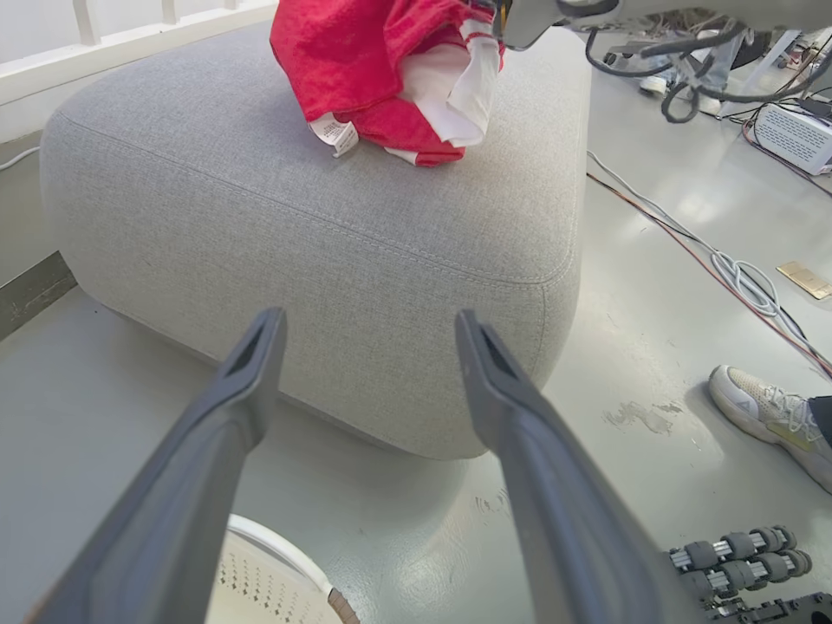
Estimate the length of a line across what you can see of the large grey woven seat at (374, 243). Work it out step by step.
Actual size ≈ 52.9 cm
Opposite edges: (46, 229), (580, 252)
Size in the image = sqrt((580 - 46)^2 + (252 - 229)^2) = 534 px
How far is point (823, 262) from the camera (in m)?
1.130
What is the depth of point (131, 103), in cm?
38.4
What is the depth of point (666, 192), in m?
1.246
